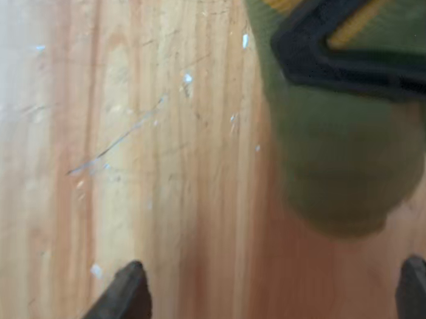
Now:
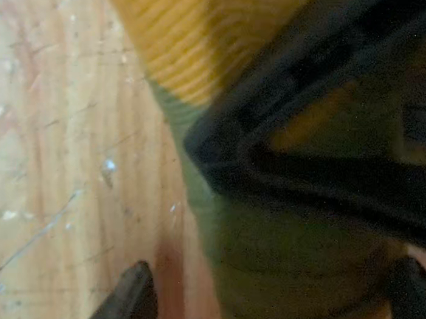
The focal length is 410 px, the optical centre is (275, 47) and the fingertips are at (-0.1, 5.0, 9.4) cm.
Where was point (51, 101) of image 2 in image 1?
[149, 25]
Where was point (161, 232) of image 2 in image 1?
[223, 135]
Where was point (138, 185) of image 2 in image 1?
[207, 96]
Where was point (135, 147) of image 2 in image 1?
[206, 67]
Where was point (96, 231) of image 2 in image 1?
[176, 129]
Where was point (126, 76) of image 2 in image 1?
[202, 11]
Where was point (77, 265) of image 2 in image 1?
[160, 155]
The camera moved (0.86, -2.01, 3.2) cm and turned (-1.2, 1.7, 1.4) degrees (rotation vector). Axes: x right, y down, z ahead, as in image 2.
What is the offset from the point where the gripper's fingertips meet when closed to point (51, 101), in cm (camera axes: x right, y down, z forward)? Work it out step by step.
Same point in image 1: (149, 25)
Lens distortion: small
With the camera's turn undone = (149, 25) rotated by (1.2, -1.7, -1.4) degrees = (135, 19)
Parallax in x = 135 - 51 = 84 px
Pixels from centre = 135 - 275 = -140 px
Depth = (focal length * move right - pixels from centre * move ahead) / parallax = (410 * 0.86 - (-140) * 3.2) / 84 = (352.6 - (-448)) / 84 = 800.6 / 84 = 9.5 cm
Right of the camera = (x - centre x) * depth / focal length = (51 - 275) * 9.5 / 410 = -5.2 cm
Down from the camera = (y - centre y) * depth / focal length = (101 - 47) * 9.5 / 410 = 1.3 cm
Offset = (right, down, depth) - fingertips = (-5.2, 1.3, 9.5) - (-0.1, 5.0, 9.4) = (-5.1, -3.7, 0.1) cm
Between the fingers? no
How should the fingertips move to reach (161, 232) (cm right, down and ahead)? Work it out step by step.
Same point in image 1: (223, 135)
Lens distortion: small
With the camera's turn undone = (223, 135) rotated by (1.2, -1.7, -1.4) degrees = (213, 128)
Parallax in y = 128 - 232 = -104 px
Pixels from centre = 128 - 47 = 81 px
Depth = (focal length * move down - pixels from centre * move ahead) / parallax = (410 * (-2.01) - 81 * 3.2) / (-104) = (-824.1 - 259.2) / (-104) = -1083.3 / (-104) = 10.4 cm
Right of the camera ~ -2.9 cm
Down from the camera ~ 4.4 cm
Offset = (right, down, depth) - fingertips = (-2.9, 4.4, 10.4) - (-0.1, 5.0, 9.4) = (-2.8, -0.6, 1.0) cm
Between the fingers? maybe
